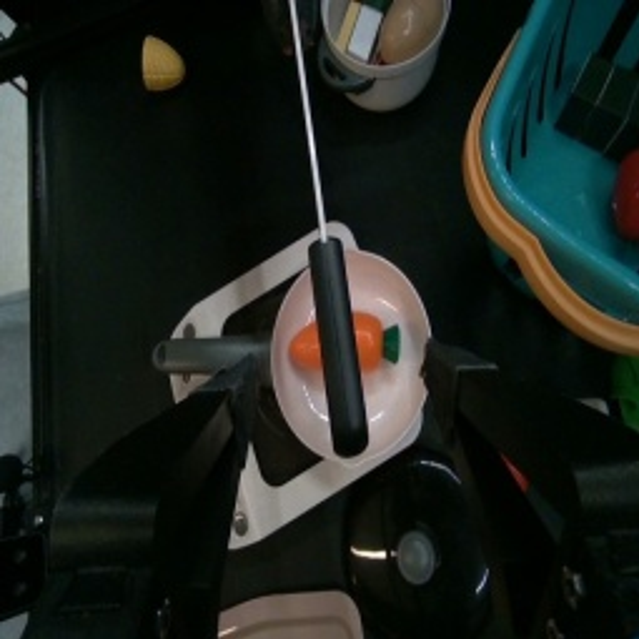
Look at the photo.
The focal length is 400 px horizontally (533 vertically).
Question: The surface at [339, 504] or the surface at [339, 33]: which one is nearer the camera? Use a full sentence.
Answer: Out of the surface at [339, 504] and the surface at [339, 33], closest to the camera is the surface at [339, 504].

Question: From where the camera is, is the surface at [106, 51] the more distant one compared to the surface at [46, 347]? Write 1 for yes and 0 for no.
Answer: 1

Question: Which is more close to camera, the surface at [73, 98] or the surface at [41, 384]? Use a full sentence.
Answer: Out of the surface at [73, 98] and the surface at [41, 384], closest to the camera is the surface at [41, 384].

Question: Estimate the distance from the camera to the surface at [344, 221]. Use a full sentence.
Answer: The range from the camera to the surface at [344, 221] is 35.9 centimetres.

